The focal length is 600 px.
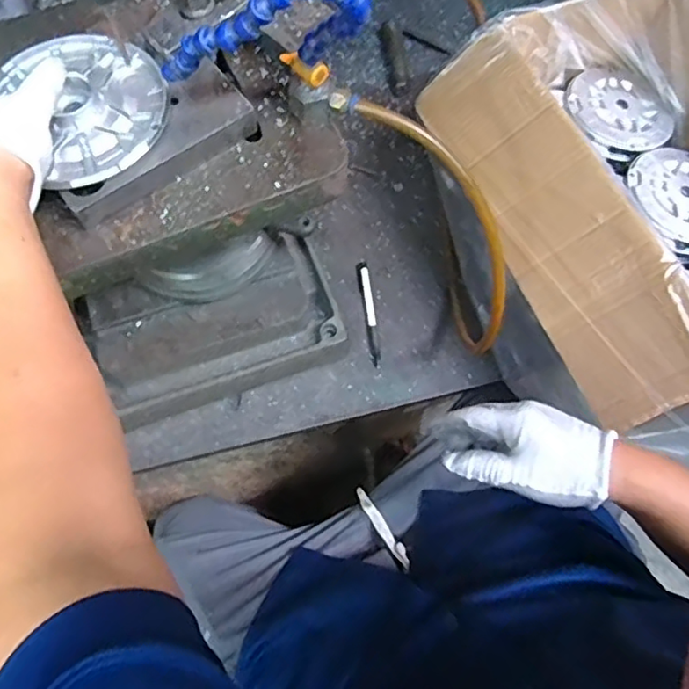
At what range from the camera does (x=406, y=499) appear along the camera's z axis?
2.203ft

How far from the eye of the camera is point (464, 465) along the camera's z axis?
1.573ft

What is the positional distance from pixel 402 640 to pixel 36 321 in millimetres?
302

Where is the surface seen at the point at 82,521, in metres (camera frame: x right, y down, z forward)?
(-0.120, 0.080, 0.275)

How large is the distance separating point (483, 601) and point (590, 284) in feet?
1.035

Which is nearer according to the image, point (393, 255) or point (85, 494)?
point (85, 494)

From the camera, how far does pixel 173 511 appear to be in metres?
0.696

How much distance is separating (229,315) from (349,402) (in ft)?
0.568

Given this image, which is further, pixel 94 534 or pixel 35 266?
pixel 35 266

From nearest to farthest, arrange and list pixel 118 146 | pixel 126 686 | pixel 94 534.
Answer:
pixel 126 686
pixel 94 534
pixel 118 146

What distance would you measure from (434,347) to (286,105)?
369 mm

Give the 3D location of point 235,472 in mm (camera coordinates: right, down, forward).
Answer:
(-184, 212, 1012)

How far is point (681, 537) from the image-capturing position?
0.436 meters

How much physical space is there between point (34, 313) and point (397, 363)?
47.9 cm

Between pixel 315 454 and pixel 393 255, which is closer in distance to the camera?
pixel 393 255

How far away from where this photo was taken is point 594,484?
44.6 cm

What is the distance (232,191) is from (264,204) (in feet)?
0.085

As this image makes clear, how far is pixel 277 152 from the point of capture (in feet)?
1.483

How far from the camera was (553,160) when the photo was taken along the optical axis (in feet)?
1.990

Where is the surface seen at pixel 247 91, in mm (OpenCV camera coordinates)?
(-79, -206, 477)

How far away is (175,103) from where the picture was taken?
0.440 metres

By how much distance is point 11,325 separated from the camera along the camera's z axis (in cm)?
30.0

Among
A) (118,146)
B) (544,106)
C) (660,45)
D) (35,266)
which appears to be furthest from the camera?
(660,45)
